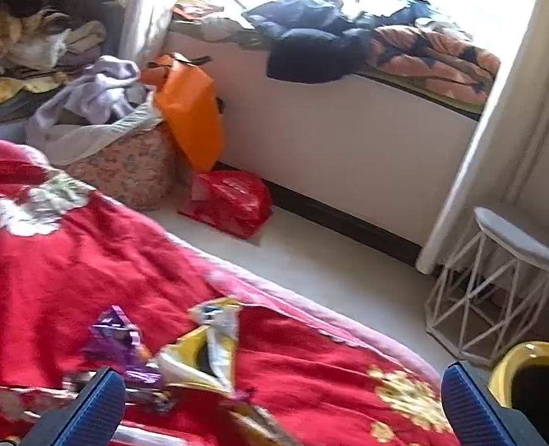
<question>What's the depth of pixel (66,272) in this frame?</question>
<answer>31.8 cm</answer>
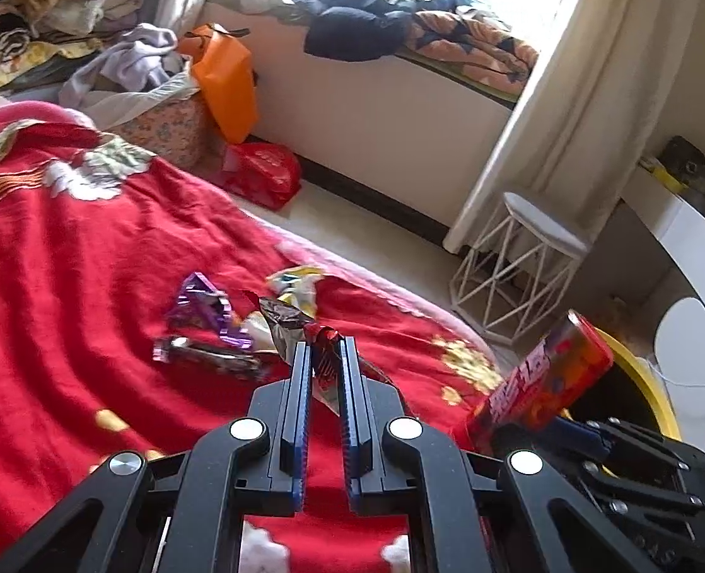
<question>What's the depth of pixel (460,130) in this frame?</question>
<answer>133.2 cm</answer>
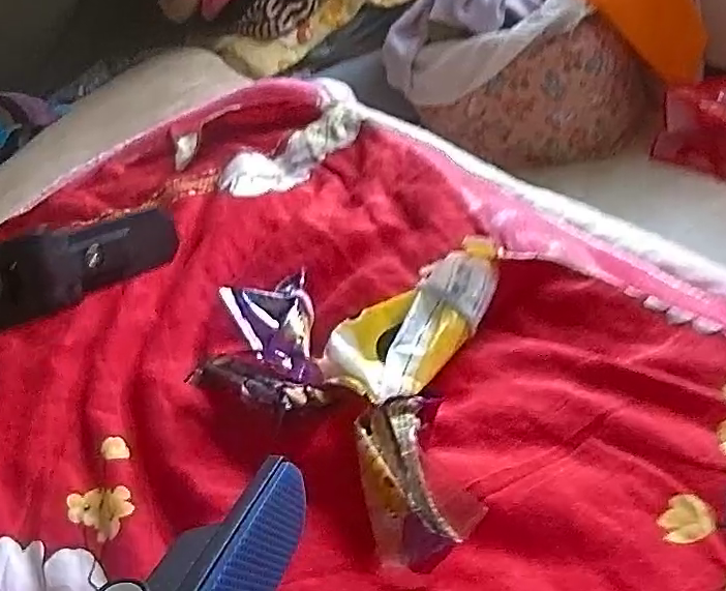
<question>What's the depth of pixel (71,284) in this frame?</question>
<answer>14.9 cm</answer>
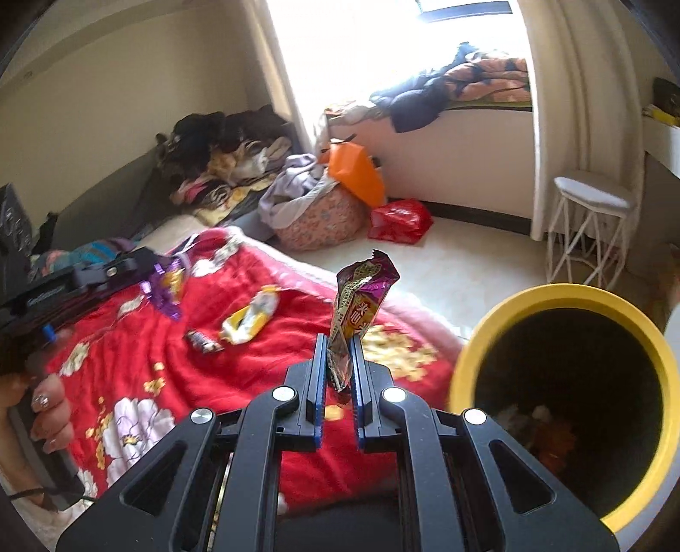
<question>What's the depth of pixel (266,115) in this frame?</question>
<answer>164.2 cm</answer>
